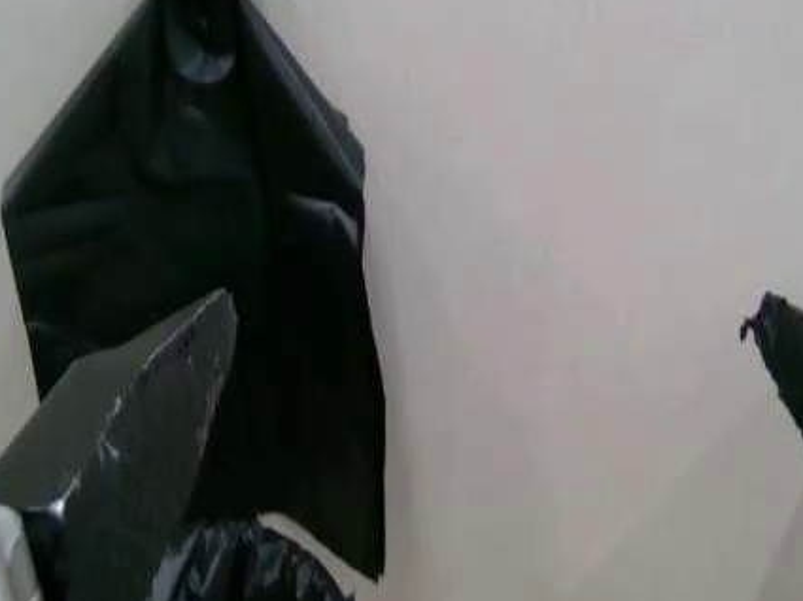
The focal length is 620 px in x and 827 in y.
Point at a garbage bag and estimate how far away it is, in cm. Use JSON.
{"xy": [195, 171], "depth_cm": 48.6}
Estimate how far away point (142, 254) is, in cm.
48.4
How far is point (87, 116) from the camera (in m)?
0.452
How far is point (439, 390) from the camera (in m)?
0.540
